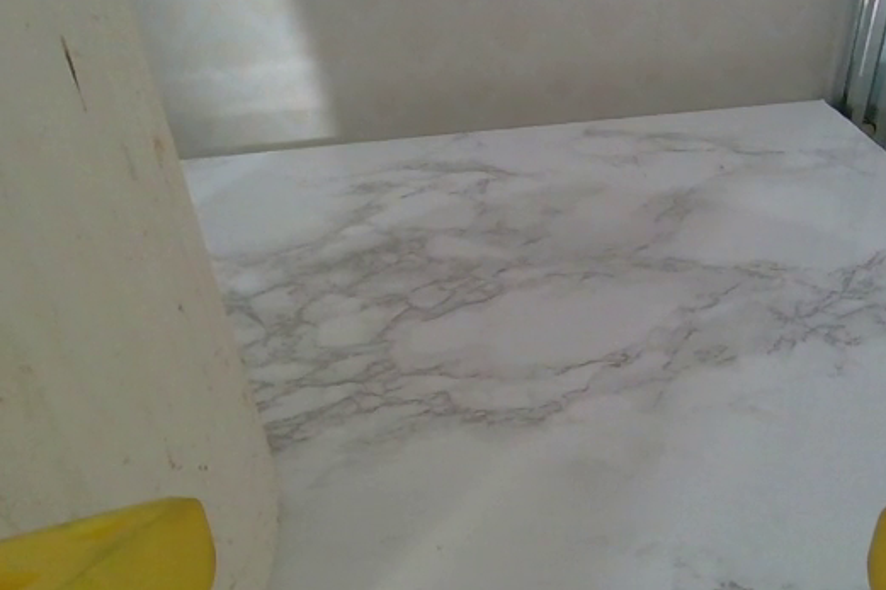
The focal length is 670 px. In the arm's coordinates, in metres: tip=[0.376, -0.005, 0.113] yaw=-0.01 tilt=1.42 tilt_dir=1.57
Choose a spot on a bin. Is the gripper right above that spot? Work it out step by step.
Bin: at (96, 291)
Where the gripper would land: below the picture
Gap right in the picture ≈ -0.083 m
Gap up in the picture ≈ 0.044 m
Picture right, in the arm's axes = (cos(yaw), sin(yaw)) = (cos(-0.01), sin(-0.01)) = (1.000, -0.010)
Picture up, in the arm's axes = (-sin(yaw), cos(yaw)) = (0.010, 1.000)
Move = gap right × picture right + gap up × picture up = -0.083 × (1.000, -0.010) + 0.044 × (0.010, 1.000) = (-0.083, 0.045) m
Goal = tip + move = (0.376, -0.005) + (-0.083, 0.045) = (0.293, 0.040) m
Distance to move = √((-0.083)² + 0.045²) = 0.094 m
Lined up (within 0.02 m)? 0.094 ≥ 0.02, so no
